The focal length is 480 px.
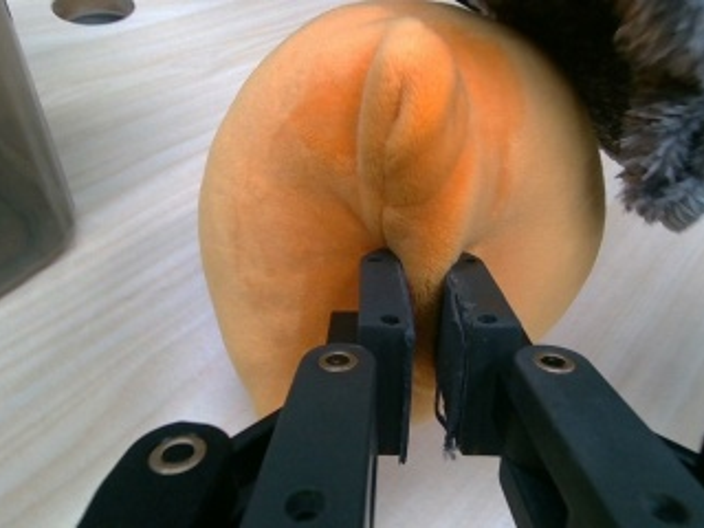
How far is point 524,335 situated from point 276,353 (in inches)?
2.48

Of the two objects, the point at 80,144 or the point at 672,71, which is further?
the point at 80,144

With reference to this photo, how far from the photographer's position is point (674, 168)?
11.0cm

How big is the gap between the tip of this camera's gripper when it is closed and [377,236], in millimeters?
21

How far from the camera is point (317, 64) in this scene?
0.09 metres

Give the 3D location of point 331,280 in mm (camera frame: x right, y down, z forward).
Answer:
(-4, 4, 105)

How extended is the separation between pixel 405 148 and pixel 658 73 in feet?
0.22

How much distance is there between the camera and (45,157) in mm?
172

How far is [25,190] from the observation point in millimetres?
172

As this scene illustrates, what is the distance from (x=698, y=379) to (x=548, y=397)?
0.20 metres

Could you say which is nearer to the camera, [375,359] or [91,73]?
[375,359]

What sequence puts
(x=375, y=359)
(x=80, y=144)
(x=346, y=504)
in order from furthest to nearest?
1. (x=80, y=144)
2. (x=375, y=359)
3. (x=346, y=504)

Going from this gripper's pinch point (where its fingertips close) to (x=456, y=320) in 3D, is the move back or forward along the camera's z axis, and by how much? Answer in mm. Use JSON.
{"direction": "back", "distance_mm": 30}

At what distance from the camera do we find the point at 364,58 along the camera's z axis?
8.7 centimetres

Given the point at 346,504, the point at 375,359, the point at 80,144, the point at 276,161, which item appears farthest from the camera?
the point at 80,144

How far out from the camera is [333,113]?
0.295 ft

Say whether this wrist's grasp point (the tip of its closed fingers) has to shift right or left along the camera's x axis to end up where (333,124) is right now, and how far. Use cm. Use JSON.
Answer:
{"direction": "left", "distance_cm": 1.9}

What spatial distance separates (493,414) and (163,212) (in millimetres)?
193

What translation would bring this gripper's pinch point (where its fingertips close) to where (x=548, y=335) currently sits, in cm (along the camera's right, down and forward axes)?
(7.4, 2.6, 10.2)

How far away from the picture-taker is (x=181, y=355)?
7.37 inches

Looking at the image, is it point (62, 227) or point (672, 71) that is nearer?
point (672, 71)

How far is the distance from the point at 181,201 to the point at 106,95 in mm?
94

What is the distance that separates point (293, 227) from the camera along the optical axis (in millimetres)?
100

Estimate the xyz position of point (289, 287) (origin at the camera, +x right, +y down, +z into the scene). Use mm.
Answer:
(-14, 5, 107)

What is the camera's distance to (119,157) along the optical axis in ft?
0.81

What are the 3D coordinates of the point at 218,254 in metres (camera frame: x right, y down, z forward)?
(-0.031, -0.002, 0.113)

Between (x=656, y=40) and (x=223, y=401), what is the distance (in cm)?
17.0
